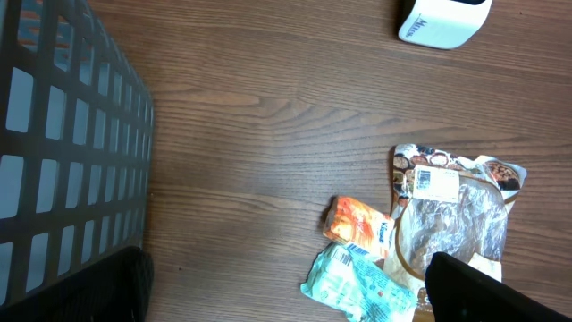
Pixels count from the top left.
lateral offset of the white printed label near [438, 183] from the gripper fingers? Lining my fingers up with the white printed label near [438, 183] takes a sideways move of 17.9 cm right.
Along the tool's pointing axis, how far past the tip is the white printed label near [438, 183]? The gripper's remaining advance to be level with the white printed label near [438, 183] is 22.5 cm.
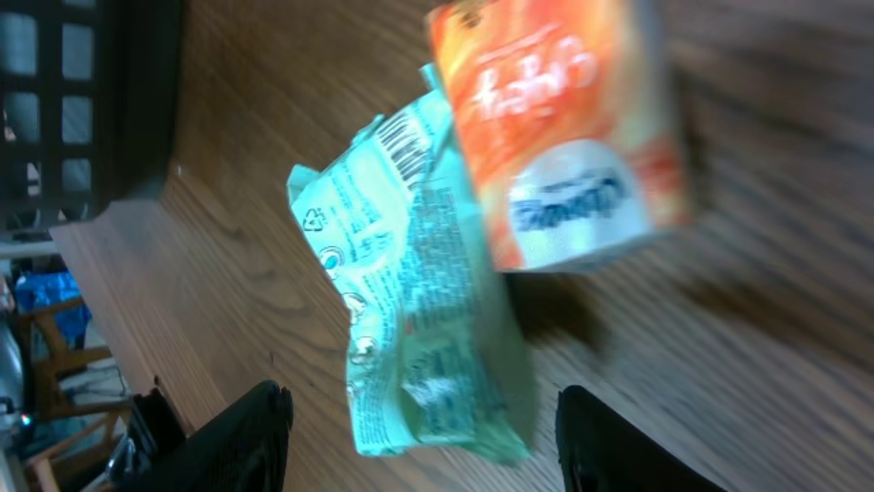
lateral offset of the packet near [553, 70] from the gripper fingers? Lining my fingers up with the packet near [553, 70] takes a sideways move of 2.8 cm right.
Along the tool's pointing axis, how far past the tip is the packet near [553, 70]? The gripper's remaining advance to be level with the packet near [553, 70] is 3.7 cm.
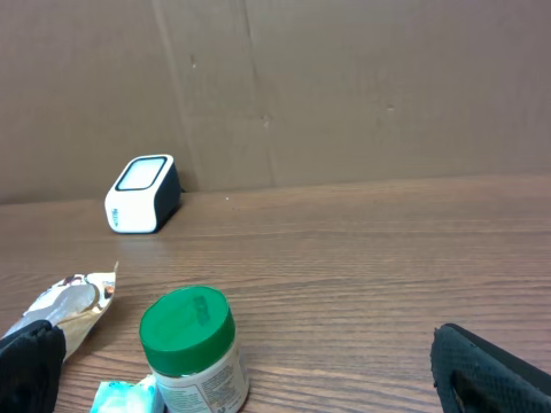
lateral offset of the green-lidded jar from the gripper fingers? Lining my fingers up with the green-lidded jar takes a sideways move of 4.8 cm left.
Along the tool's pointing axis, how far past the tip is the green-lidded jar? The gripper's remaining advance to be level with the green-lidded jar is 12.8 cm.
